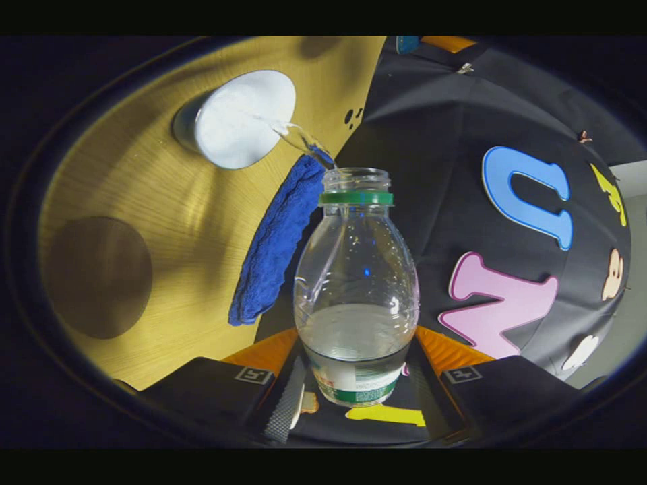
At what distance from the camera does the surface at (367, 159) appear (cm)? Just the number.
46.2
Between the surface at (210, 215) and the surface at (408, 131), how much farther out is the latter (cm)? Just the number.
20.8
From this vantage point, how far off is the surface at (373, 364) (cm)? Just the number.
9.2
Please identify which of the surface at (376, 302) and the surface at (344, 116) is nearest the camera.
surface at (376, 302)
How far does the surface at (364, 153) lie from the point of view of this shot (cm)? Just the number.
45.9
